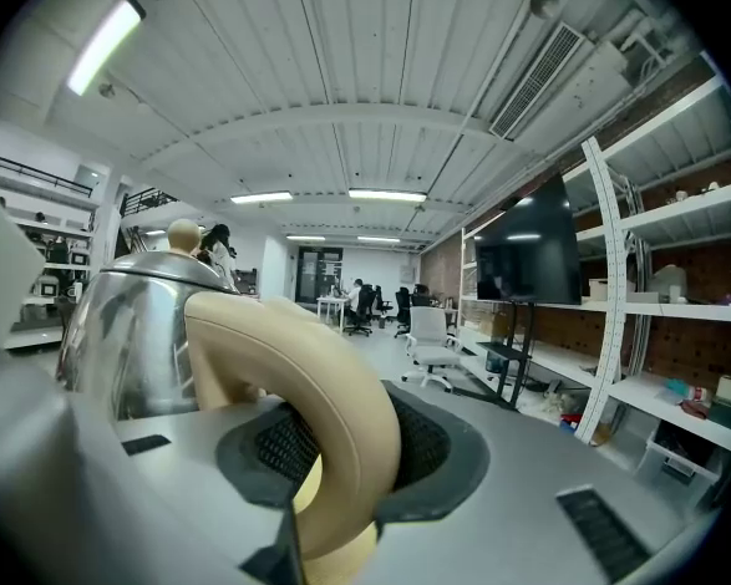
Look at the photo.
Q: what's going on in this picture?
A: a wide fisheye view of a bright workshop-style office, with a shiny kettle with a beige handle up close and desks, chairs and shelves behind it.
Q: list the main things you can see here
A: kettle, office chairs, tv screen, shelves, ceiling lights, people
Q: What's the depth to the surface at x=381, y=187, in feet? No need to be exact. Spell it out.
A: eleven feet
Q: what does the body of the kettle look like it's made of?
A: shiny metal, probably stainless steel
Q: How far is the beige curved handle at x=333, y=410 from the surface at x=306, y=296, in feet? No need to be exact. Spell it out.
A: eighteen feet
